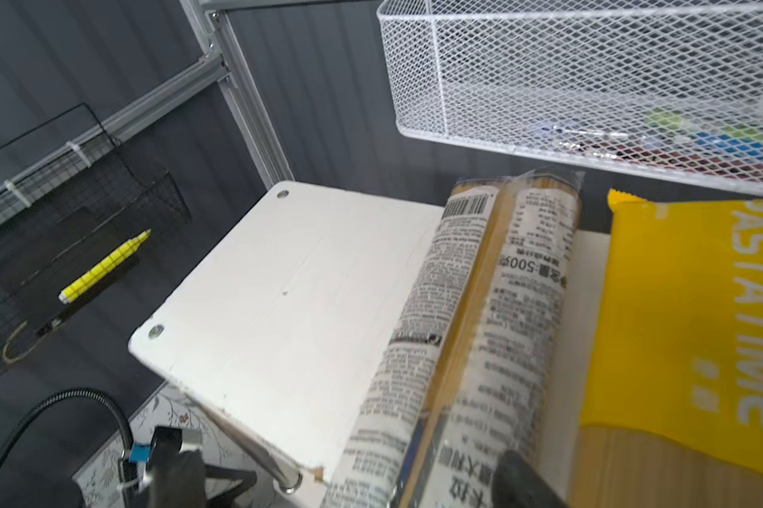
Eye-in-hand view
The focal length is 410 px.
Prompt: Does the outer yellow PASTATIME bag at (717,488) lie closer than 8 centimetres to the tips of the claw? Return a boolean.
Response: False

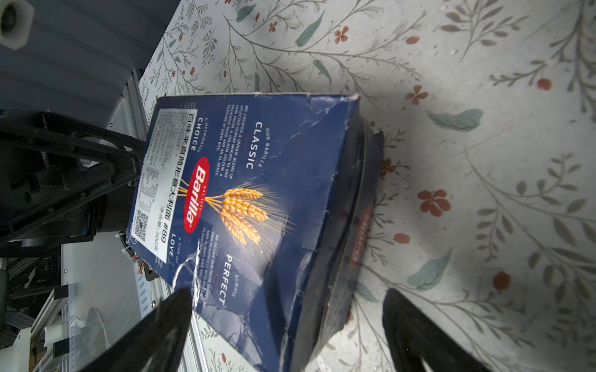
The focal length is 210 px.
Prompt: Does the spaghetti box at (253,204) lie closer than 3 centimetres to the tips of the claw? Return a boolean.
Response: False

